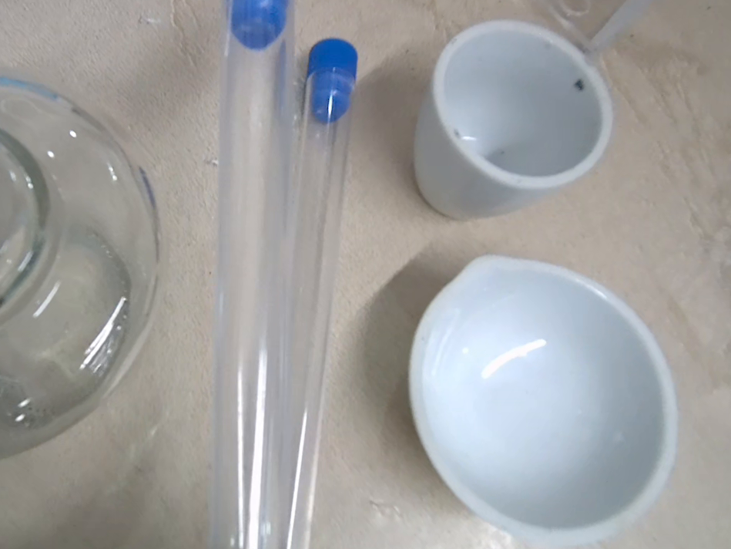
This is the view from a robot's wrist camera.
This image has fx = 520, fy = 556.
Q: From this vantage point, how far off is the spot at pixel [451, 54]?
a: 21 millimeters b: 144 millimeters c: 76 millimeters d: 40 millimeters
A: b
Q: Tell me if the spot at pixel [145, 106] is farther away than the spot at pixel [27, 253].
a: No b: Yes
A: b
Q: How far away does the spot at pixel [471, 345] sit from the point where this was shot?
a: 101 millimeters b: 146 millimeters
A: b
Q: how far away is the spot at pixel [471, 345] from the spot at pixel [704, 294]
a: 86 millimeters b: 343 millimeters c: 172 millimeters
A: a
Q: I want the one farther from the camera, the spot at pixel [656, 371] or the spot at pixel [697, 15].
a: the spot at pixel [656, 371] b: the spot at pixel [697, 15]
A: b
Q: Tell me how far into the scene the spot at pixel [704, 294] sits, measured from the camera.
a: 277 millimeters b: 126 millimeters c: 187 millimeters d: 411 millimeters
A: c
